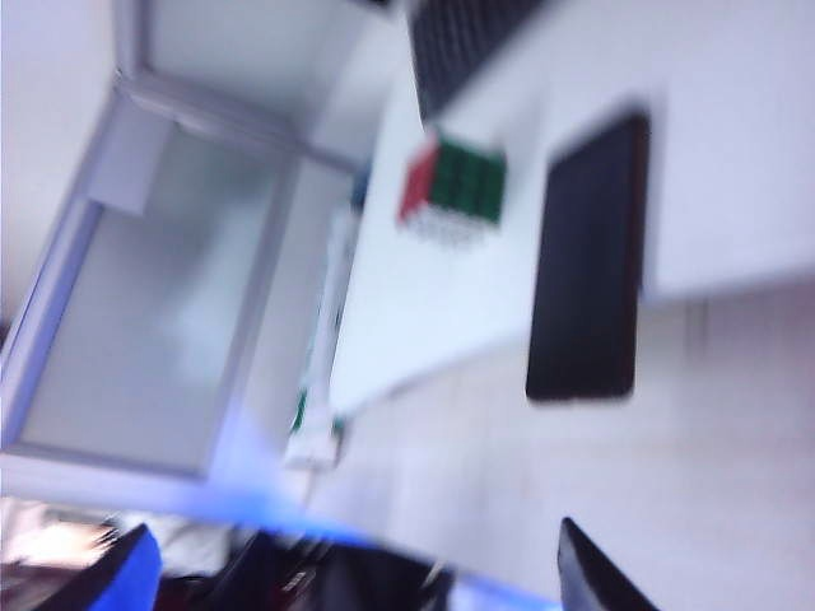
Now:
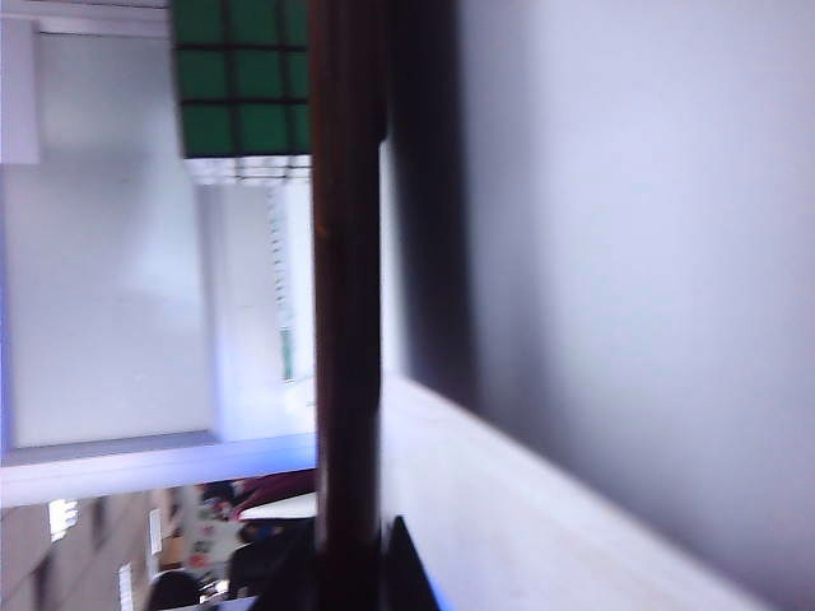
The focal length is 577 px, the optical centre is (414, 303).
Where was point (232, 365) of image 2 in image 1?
[233, 421]
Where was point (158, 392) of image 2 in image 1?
[160, 429]
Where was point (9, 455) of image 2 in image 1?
[12, 445]
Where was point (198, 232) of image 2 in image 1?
[239, 304]
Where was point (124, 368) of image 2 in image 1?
[138, 399]
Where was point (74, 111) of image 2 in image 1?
[175, 188]
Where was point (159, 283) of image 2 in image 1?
[194, 336]
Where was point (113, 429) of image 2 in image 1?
[109, 452]
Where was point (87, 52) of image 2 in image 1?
[200, 151]
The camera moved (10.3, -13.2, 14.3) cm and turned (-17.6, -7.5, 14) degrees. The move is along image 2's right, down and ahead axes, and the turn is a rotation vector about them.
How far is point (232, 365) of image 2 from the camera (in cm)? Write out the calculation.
In image 1: (233, 421)
Lens distortion: small
Without the rotation = (233, 421) rotated by (17.6, 7.5, -14) degrees = (327, 272)
Disparity in x = 327 − 232 = 95 px
Pixels from centre = 327 − 414 = -87 px
Depth = (focal length × move right − pixels from centre × move ahead) ÷ disparity = (577 × 10.3 − (-87) × 14.3) ÷ 95 = (5943.1 − (-1244.1)) ÷ 95 = 7187.2 ÷ 95 = 75.7 cm
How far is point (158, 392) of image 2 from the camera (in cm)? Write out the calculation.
In image 1: (160, 429)
Lens distortion: small
Without the rotation = (160, 429) rotated by (17.6, 7.5, -14) degrees = (266, 294)
Disparity in x = 266 − 158 = 108 px
Pixels from centre = 266 − 414 = -148 px
Depth = (focal length × move right − pixels from centre × move ahead) ÷ disparity = (577 × 10.3 − (-148) × 14.3) ÷ 108 = (5943.1 − (-2116.4)) ÷ 108 = 8059.5 ÷ 108 = 74.6 cm
